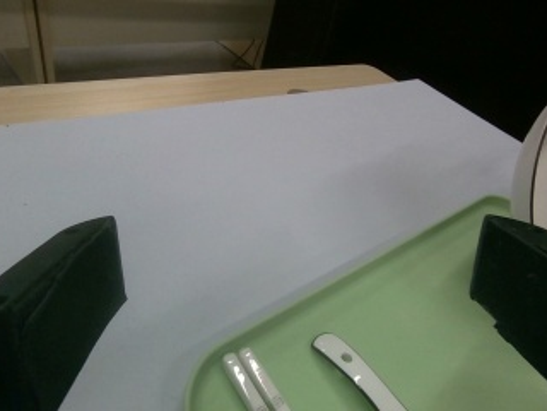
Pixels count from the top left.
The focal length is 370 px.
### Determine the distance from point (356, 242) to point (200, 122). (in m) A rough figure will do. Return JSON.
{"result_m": 0.19}

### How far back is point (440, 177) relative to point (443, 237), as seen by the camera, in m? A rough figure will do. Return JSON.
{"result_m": 0.09}

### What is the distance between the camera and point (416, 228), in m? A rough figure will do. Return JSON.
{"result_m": 0.33}

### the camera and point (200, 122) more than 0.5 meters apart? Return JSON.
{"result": false}

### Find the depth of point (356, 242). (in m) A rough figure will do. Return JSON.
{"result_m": 0.30}

